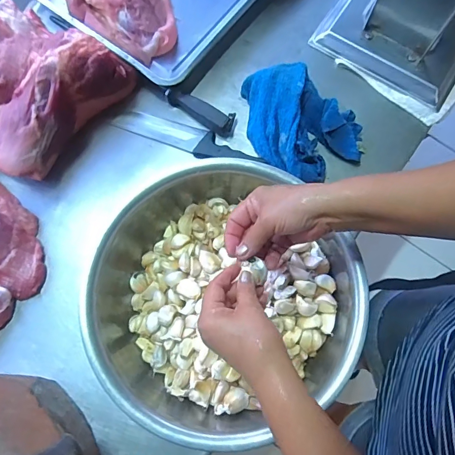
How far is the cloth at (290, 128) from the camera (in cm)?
67.2
